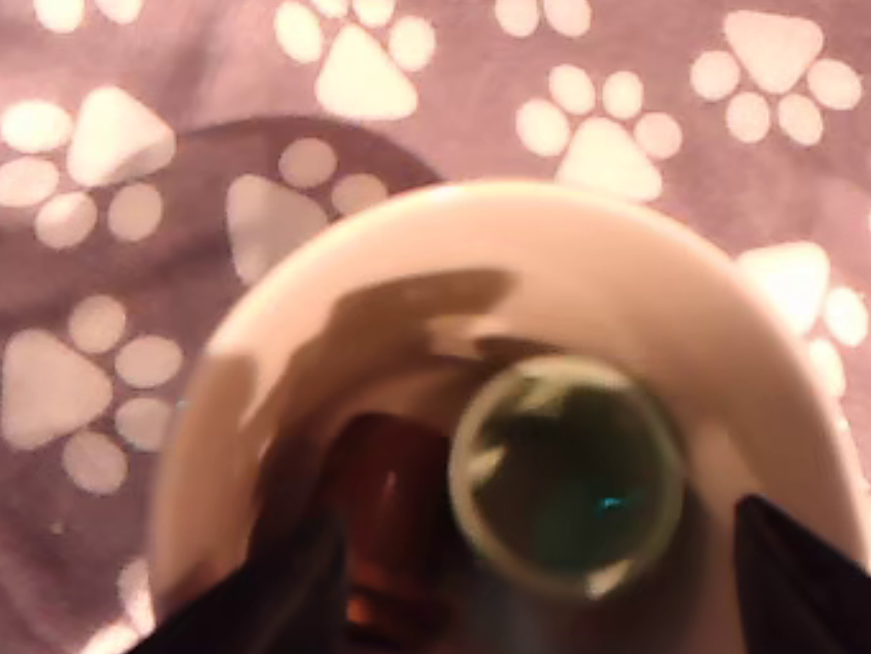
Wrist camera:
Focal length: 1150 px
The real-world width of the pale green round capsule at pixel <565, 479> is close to 38 millimeters.
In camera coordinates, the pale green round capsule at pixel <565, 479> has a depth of 188 millimeters.
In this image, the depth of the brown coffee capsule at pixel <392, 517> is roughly 172 millimeters.
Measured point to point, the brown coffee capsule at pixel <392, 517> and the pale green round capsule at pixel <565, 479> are 31 millimeters apart.
